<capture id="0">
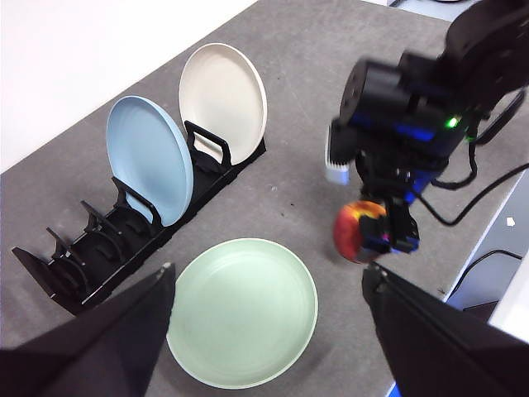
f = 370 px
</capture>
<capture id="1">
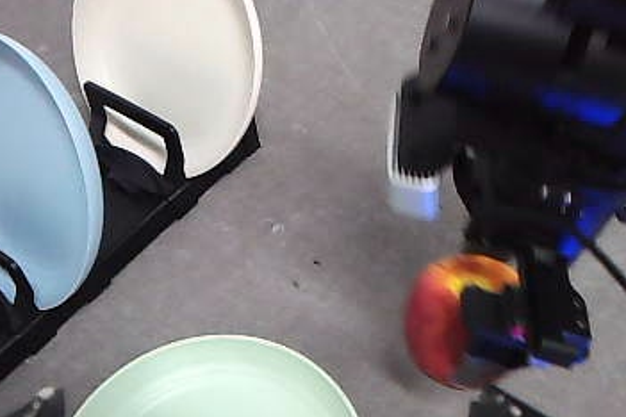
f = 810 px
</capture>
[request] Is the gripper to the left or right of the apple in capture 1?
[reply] left
